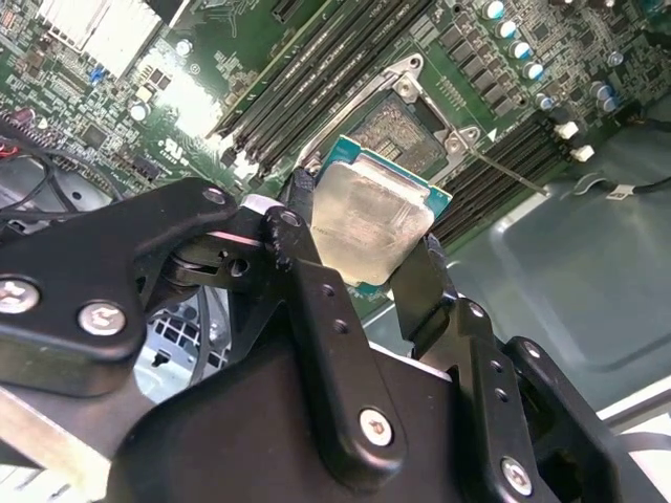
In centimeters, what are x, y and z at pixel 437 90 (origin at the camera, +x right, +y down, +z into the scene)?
(5.9, -9.0, 23.5)

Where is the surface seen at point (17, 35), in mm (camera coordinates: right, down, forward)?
(-164, -111, 214)

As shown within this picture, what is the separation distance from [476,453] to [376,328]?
24.5 cm

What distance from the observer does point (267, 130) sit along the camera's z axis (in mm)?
243

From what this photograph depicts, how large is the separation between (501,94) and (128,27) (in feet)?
0.659

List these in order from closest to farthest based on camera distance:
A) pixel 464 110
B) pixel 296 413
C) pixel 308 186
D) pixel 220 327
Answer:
pixel 296 413
pixel 308 186
pixel 464 110
pixel 220 327

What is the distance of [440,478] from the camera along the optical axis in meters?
0.068

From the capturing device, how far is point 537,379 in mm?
103

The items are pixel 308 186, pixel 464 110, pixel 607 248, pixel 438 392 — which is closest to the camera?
pixel 438 392

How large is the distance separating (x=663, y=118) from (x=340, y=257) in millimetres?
216

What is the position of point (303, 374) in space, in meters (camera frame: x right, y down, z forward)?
(-0.005, 0.022, 0.072)

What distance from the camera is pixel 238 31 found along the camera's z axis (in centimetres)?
21.6

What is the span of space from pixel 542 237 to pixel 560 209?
2.2 centimetres

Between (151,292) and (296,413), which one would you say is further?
(151,292)

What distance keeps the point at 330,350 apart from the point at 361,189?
0.076 metres

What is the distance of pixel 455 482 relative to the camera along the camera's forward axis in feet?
0.225

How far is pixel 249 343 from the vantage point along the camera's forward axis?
9.7 centimetres

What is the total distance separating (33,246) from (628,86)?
0.293 m

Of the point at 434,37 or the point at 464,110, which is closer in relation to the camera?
the point at 434,37

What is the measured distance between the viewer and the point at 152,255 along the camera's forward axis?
0.082 meters

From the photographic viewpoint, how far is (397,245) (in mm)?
149

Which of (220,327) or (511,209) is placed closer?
(511,209)

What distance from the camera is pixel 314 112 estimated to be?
0.784ft
